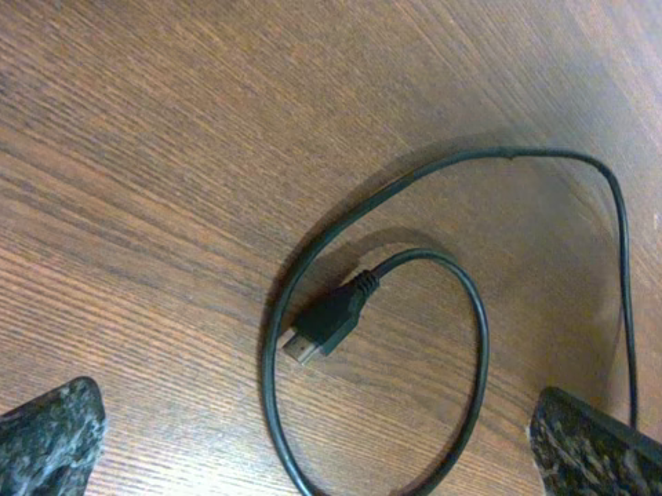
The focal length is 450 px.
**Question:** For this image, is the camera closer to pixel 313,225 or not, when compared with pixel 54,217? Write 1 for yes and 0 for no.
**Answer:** 0

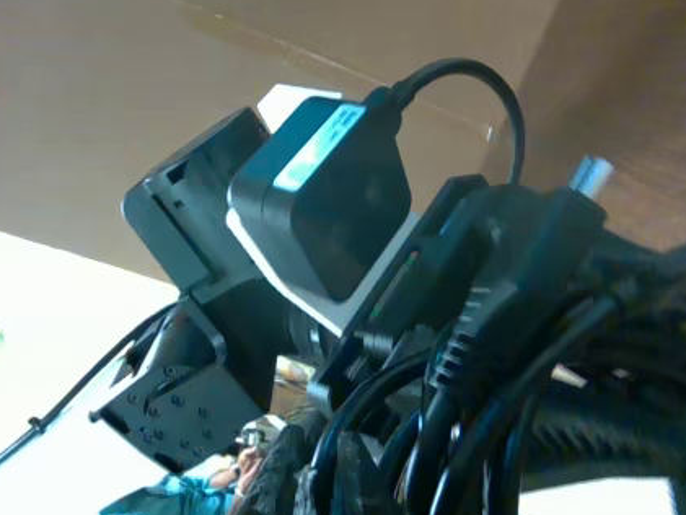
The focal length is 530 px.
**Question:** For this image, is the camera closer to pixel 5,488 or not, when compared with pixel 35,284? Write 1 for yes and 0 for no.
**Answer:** 1

